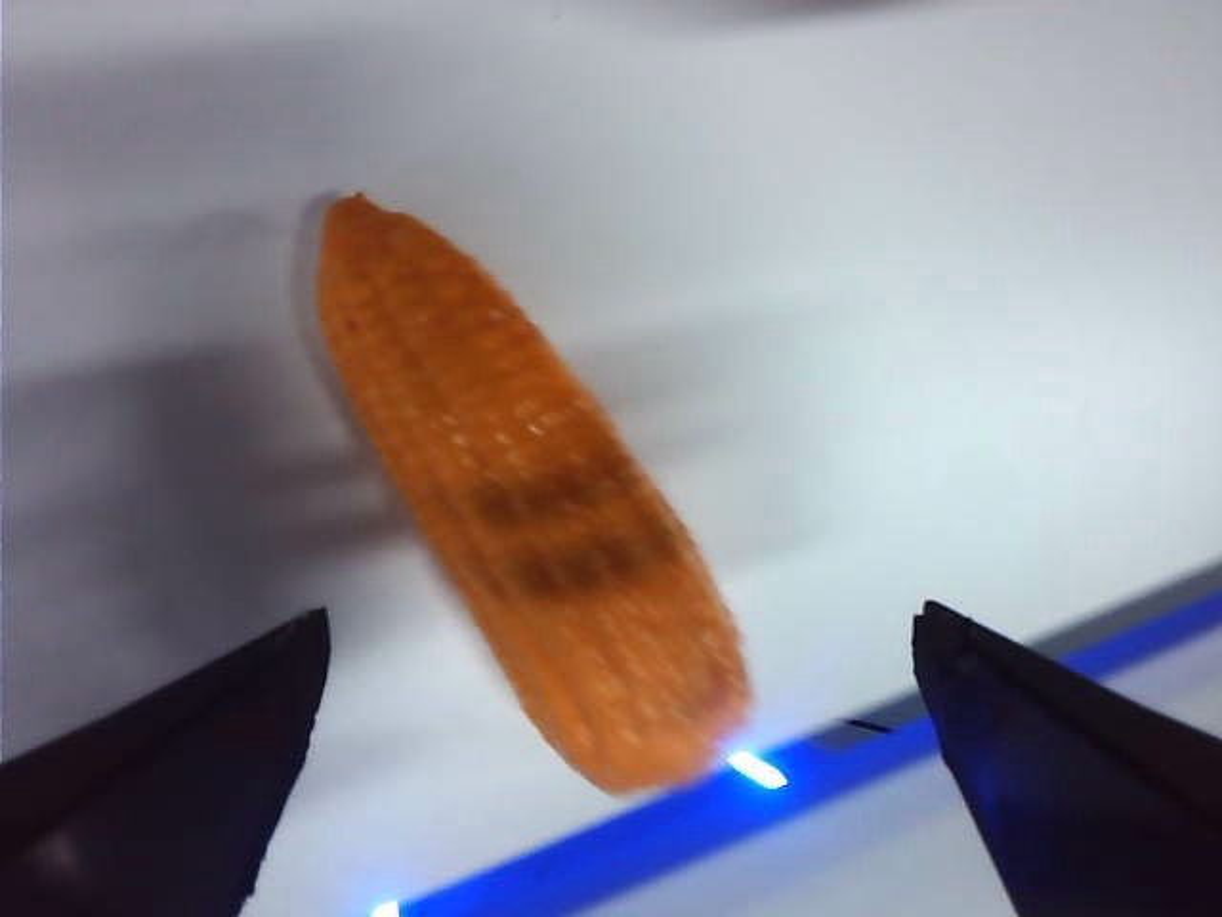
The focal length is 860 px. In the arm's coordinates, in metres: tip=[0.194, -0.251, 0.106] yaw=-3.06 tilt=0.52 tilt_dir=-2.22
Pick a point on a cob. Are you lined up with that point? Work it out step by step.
Cob: at (526, 545)
Going straight down, the gripper lands at: (572, 609)
Offset right in the picture ≈ -0.007 m
Offset up in the picture ≈ 0.012 m
Picture right, in the arm's axes = (cos(yaw), sin(yaw)) = (cos(-3.06), sin(-3.06)) = (-0.997, -0.082)
Picture up, in the arm's axes = (-sin(yaw), cos(yaw)) = (0.082, -0.997)
Move = offset right × picture right + offset up × picture up = -0.007 × (-0.997, -0.082) + 0.012 × (0.082, -0.997) = (0.008, -0.011) m
New position = tip + move = (0.194, -0.251) + (0.008, -0.011) = (0.202, -0.262) m
Distance to move = √(0.008² + (-0.011)²) = 0.014 m
Lined up (within 0.02 m)? 0.014 < 0.02, so yes
